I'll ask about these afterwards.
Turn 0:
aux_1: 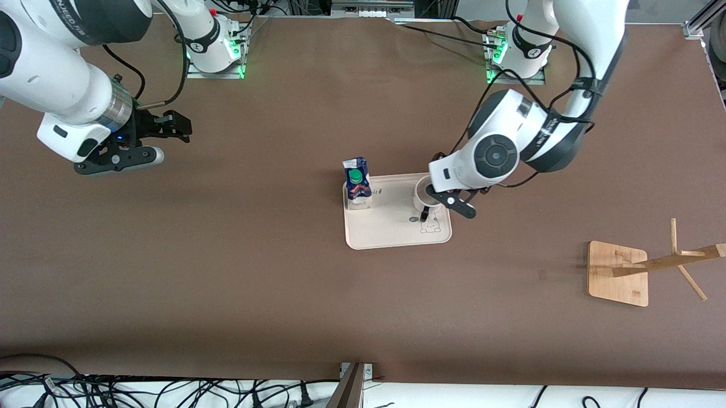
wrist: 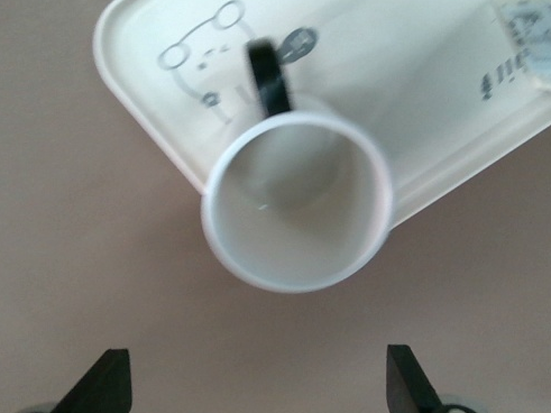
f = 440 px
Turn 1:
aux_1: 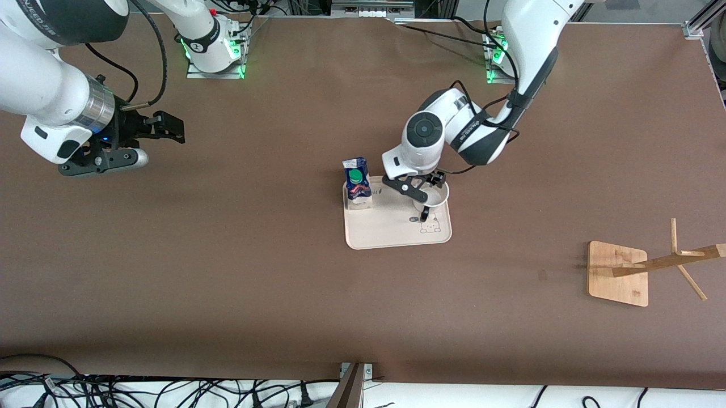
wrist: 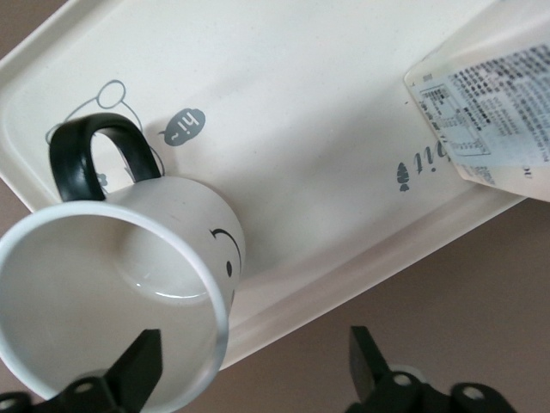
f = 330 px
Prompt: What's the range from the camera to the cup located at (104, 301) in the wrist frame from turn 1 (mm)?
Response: 184

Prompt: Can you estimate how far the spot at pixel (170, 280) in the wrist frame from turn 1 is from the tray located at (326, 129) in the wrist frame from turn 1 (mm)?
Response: 132

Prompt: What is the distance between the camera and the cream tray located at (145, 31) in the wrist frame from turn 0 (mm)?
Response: 252

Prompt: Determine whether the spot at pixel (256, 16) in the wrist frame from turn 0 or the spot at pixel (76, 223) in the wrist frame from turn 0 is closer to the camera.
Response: spot at pixel (256, 16) in the wrist frame from turn 0

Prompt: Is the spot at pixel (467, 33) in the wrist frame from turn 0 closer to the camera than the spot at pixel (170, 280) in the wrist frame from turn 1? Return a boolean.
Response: False

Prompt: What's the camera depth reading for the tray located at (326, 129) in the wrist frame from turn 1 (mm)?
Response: 189

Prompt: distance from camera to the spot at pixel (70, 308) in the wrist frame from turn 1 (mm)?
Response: 164

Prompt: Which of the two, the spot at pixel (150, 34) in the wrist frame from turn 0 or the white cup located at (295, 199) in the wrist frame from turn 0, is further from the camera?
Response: white cup located at (295, 199) in the wrist frame from turn 0

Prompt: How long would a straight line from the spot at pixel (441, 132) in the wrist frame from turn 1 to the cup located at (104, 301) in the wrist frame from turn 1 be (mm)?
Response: 205

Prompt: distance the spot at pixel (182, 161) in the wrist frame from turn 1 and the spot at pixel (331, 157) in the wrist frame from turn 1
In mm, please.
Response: 87

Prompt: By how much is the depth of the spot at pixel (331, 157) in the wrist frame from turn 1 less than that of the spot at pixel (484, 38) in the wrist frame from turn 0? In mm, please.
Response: 77

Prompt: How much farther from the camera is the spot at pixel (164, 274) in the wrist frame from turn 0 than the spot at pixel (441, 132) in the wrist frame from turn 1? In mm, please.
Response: 145

